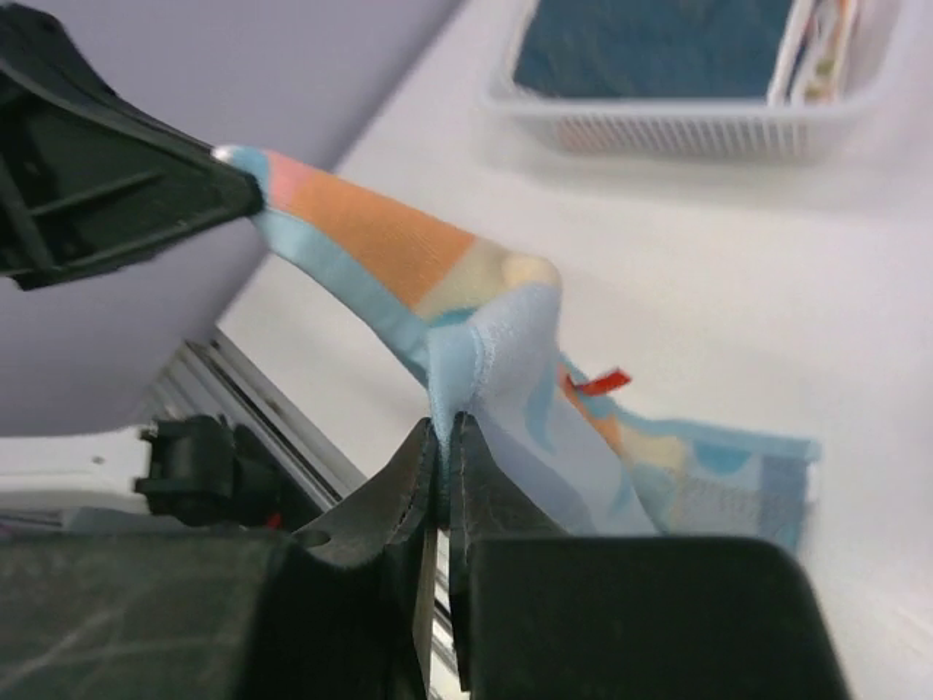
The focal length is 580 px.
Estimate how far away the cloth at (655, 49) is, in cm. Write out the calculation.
Physical size ≈ 24.0 cm
Endpoints: (521, 49), (780, 49)
Size in the image = 780 − 521 = 259 px
Distance = focal length × physical size / size in the image = 580 × 24.0 / 259 = 53.7 cm
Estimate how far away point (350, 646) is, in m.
0.05
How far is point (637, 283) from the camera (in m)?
0.52
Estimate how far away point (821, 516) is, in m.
0.39
